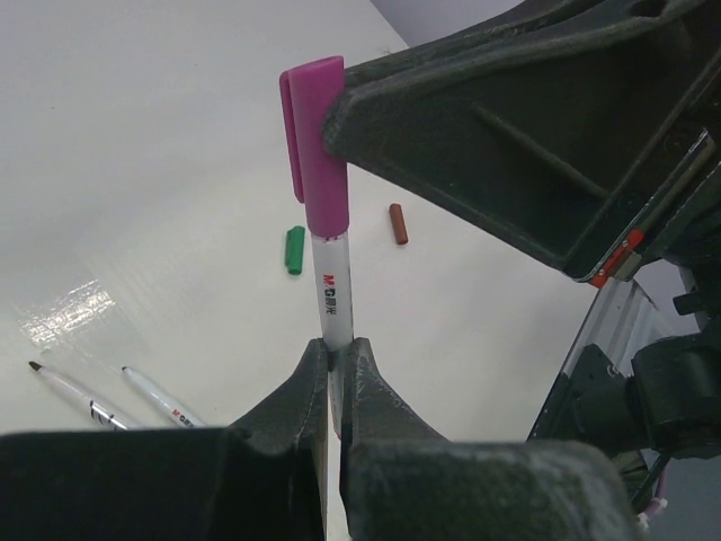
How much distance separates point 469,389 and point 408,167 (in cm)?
32.4

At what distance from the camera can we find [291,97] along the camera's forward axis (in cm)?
9.3

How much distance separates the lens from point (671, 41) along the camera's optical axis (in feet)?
0.341

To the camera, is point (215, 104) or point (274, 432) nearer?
point (274, 432)

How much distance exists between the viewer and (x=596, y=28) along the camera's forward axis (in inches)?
3.85

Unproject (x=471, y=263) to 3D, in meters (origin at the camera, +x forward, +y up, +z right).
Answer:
(0.472, 0.012, 0.113)

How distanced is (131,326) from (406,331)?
0.698 ft

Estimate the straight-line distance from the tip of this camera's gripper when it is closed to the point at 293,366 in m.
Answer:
0.174

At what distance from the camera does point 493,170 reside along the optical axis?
11.0 centimetres

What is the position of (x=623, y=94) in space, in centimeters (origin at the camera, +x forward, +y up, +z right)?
(11.1, 4.6, 6.6)

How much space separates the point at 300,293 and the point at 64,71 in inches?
9.52

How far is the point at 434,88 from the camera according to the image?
0.094 metres

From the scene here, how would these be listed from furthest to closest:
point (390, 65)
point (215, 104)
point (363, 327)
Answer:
point (215, 104) → point (363, 327) → point (390, 65)

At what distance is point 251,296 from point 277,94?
22.6 centimetres

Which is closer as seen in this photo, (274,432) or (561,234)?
(274,432)

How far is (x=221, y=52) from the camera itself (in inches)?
16.52

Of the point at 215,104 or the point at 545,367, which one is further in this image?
the point at 545,367

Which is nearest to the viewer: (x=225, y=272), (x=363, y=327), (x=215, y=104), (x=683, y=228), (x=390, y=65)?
(x=390, y=65)

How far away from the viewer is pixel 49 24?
0.335 meters

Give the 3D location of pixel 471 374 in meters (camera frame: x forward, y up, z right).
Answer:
(0.398, -0.091, 0.096)

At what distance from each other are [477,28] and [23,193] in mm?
291

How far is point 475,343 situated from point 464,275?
0.075 m

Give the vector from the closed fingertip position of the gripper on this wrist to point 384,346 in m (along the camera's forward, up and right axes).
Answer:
(0.213, -0.035, 0.023)

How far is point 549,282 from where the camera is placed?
534 mm

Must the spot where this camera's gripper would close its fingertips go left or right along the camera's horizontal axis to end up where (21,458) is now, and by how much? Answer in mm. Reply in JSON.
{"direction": "left", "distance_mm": 18}

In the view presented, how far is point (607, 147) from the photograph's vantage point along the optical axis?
0.116m

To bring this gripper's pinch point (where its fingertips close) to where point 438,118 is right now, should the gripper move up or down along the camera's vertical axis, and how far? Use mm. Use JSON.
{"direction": "up", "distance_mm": 60}
